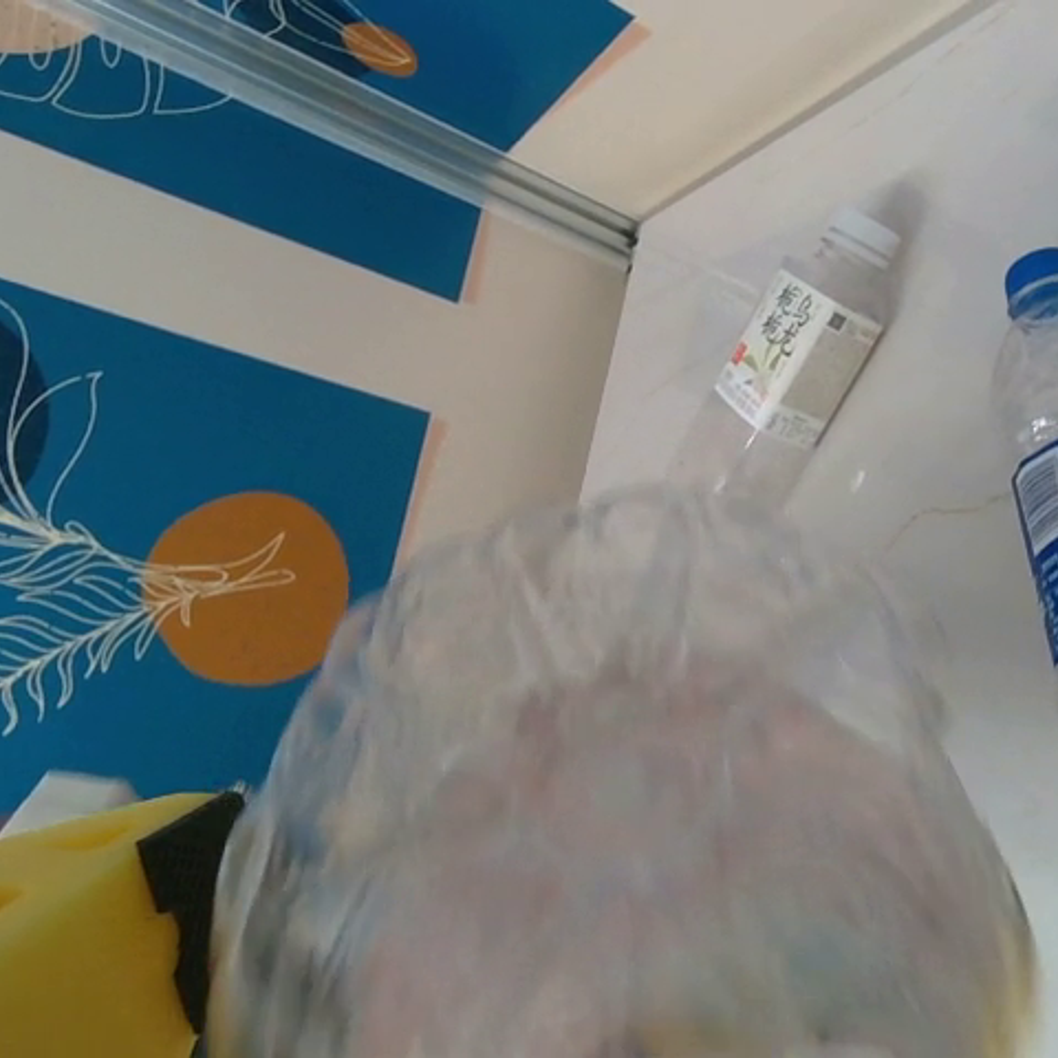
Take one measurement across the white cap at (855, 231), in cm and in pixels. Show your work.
Physical size: about 3.9 cm
Edges: (831, 218), (893, 252)
Apparent size = sqrt((893 - 831)^2 + (252 - 218)^2) = 71 px
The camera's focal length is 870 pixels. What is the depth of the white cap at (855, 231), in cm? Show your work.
Distance from the camera = focal length * physical size / apparent size = 870 * 3.9 / 71 = 47.8 cm
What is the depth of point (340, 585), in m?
0.746
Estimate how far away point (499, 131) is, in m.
0.760
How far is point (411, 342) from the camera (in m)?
0.783
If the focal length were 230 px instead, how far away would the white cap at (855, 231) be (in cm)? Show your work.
Distance from the camera = focal length * physical size / apparent size = 230 * 3.9 / 71 = 12.6 cm
